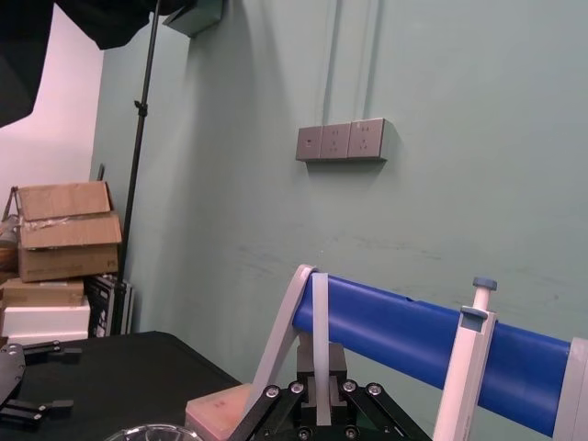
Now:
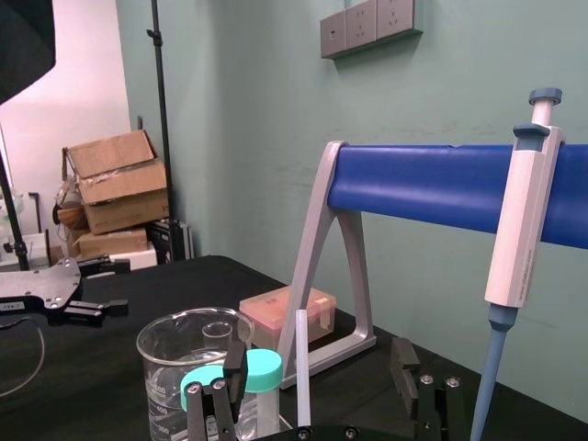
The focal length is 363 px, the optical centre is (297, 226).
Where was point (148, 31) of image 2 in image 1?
[135, 102]
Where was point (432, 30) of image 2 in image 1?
[395, 161]
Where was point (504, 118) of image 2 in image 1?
[449, 249]
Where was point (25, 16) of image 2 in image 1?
[14, 65]
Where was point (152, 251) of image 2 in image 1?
[85, 307]
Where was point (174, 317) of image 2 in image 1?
[126, 433]
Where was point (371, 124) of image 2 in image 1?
[333, 227]
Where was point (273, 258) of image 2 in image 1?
[218, 336]
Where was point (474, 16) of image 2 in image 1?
[430, 159]
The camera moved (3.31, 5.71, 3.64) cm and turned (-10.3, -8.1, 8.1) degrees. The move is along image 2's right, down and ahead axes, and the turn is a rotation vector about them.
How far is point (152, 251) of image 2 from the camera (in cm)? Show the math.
In image 1: (85, 307)
Lens distortion: small
With the camera's turn undone = (85, 307) rotated by (10.3, 8.1, -8.1) degrees = (161, 260)
Shift in x = 161 − 152 = 9 px, too small to triangulate
Depth ≈ 175.5 cm
